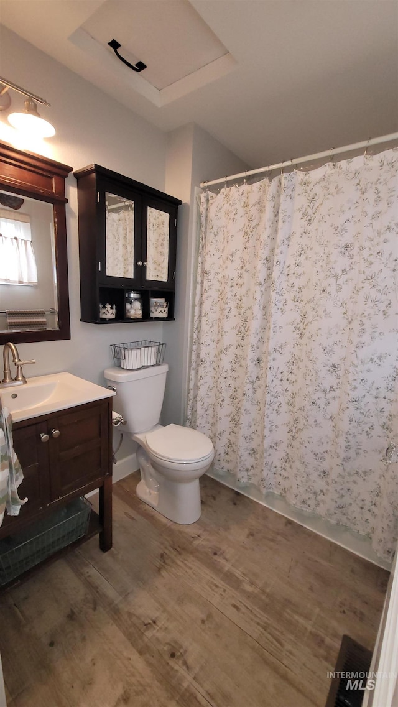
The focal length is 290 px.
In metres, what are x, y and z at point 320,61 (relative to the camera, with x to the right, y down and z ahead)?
(0.55, -1.32, 1.31)

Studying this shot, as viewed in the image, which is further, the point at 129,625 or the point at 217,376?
the point at 217,376

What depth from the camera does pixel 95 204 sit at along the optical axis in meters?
1.48

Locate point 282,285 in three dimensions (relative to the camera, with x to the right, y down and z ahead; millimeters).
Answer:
(464, -379, 1601)

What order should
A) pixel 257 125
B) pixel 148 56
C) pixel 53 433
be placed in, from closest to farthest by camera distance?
1. pixel 53 433
2. pixel 148 56
3. pixel 257 125

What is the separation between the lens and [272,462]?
1.77m

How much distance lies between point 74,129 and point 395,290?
69.6 inches

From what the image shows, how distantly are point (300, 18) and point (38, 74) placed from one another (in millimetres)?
1151

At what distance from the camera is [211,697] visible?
976 millimetres

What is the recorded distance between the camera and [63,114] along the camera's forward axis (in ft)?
4.72

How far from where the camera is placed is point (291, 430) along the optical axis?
65.6 inches

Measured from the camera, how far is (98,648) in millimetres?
1088

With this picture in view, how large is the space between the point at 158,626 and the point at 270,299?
159cm

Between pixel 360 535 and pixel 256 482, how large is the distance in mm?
612

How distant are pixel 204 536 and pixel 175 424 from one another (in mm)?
713

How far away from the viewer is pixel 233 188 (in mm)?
1725

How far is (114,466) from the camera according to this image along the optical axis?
6.60 feet

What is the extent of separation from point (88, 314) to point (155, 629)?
1469 millimetres

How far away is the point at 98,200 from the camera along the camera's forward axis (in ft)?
4.87

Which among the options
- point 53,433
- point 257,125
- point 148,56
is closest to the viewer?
point 53,433

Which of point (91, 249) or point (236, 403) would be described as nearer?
point (91, 249)

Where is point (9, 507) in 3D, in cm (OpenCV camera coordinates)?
(-61, 50, 93)

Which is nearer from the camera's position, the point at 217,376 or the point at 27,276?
the point at 27,276
